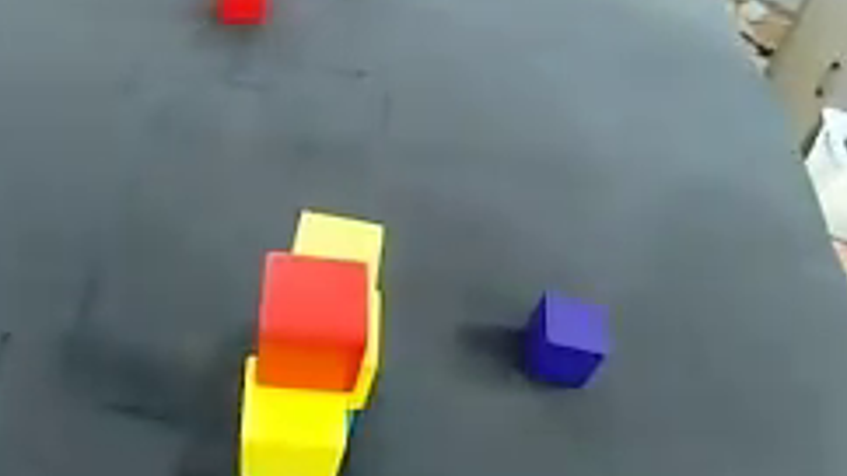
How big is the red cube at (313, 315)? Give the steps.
Physical size ≈ 3.7 cm
Edges: (307, 386), (319, 261)
Size in the image = √((319 − 307)² + (386 − 261)²) = 126 px
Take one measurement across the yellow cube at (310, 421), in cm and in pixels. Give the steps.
Physical size ≈ 3.1 cm
Edges: (243, 421), (348, 421)
Size in the image = 348 − 243 = 105 px
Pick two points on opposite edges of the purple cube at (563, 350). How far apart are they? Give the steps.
Physical size ≈ 4.2 cm
Edges: (554, 384), (577, 300)
Size in the image = √((577 − 554)² + (384 − 300)²) = 87 px
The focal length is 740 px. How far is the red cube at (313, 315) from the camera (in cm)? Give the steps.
Distance from the camera = focal length × physical size ÷ size in the image = 740 × 3.7 ÷ 126 = 21.7 cm
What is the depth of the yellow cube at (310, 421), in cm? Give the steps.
Distance from the camera = focal length × physical size ÷ size in the image = 740 × 3.1 ÷ 105 = 21.8 cm
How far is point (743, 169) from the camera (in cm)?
47.5
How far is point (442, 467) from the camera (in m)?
0.311
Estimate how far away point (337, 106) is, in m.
0.452
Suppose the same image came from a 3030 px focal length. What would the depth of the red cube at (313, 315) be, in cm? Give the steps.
Distance from the camera = focal length × physical size ÷ size in the image = 3030 × 3.7 ÷ 126 = 89.0 cm
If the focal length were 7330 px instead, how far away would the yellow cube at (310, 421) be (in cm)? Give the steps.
Distance from the camera = focal length × physical size ÷ size in the image = 7330 × 3.1 ÷ 105 = 216.4 cm
